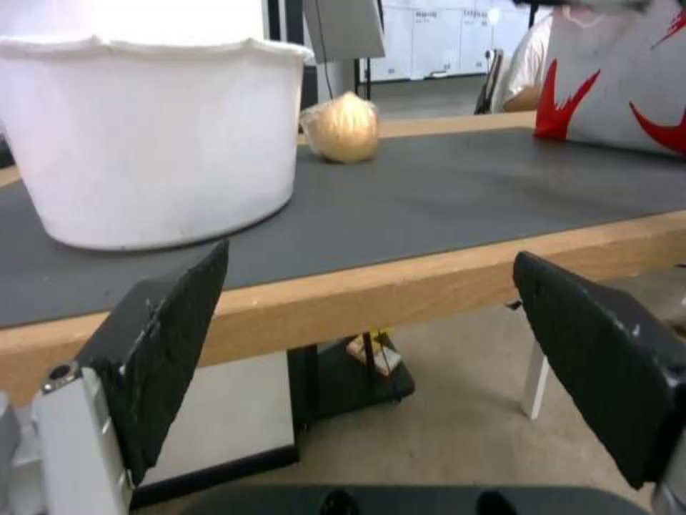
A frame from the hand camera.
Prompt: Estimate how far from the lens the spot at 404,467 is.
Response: I'd say 106.3 centimetres.

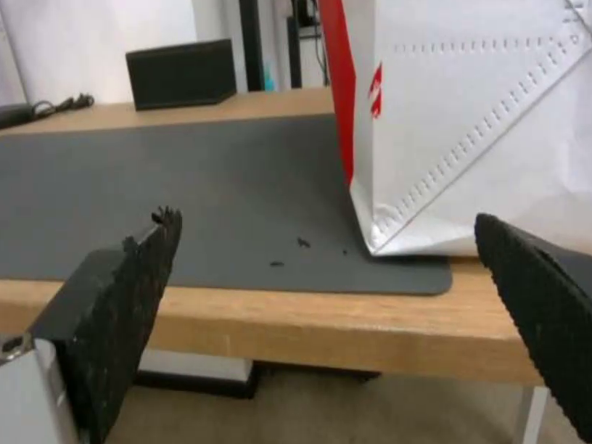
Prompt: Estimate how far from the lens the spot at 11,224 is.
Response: I'd say 38.8 centimetres.

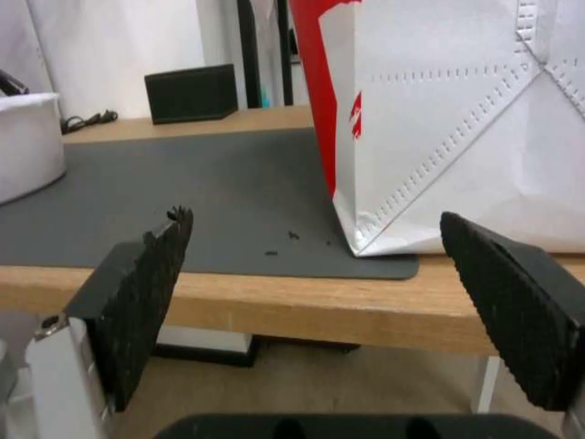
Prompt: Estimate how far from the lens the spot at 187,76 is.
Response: I'd say 74.2 centimetres.

